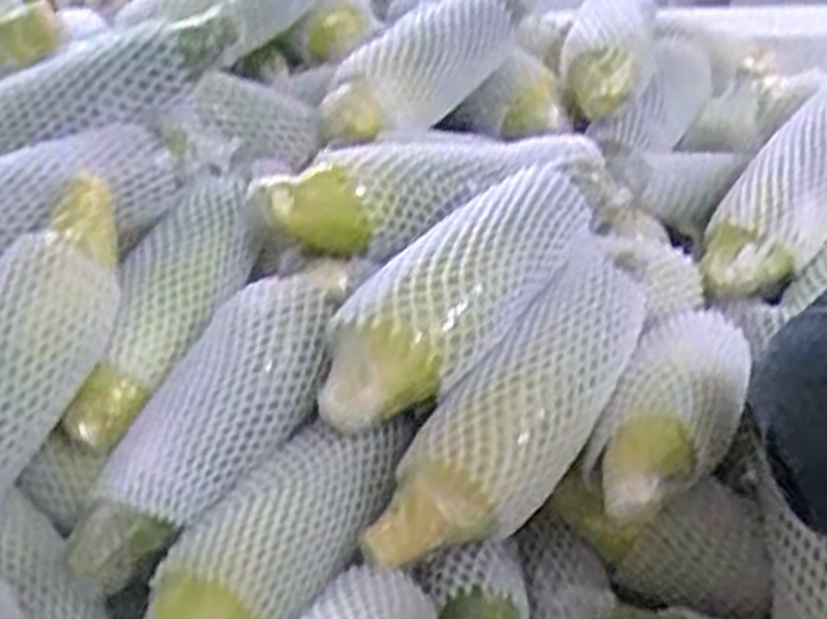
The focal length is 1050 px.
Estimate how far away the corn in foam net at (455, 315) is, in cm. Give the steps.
Edge pixels: (567, 172), (322, 419)
Real size ≈ 19.4 cm
Size in the image = √((567 − 322)² + (419 − 172)²) = 348 px
Depth = focal length × real size / size in the image = 1050 × 19.4 / 348 = 58.5 cm
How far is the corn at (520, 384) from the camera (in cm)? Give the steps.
Edge pixels: (636, 280), (375, 567)
Real size ≈ 21.0 cm
Size in the image = √((636 − 375)² + (567 − 280)²) = 388 px
Depth = focal length × real size / size in the image = 1050 × 21.0 / 388 = 56.8 cm
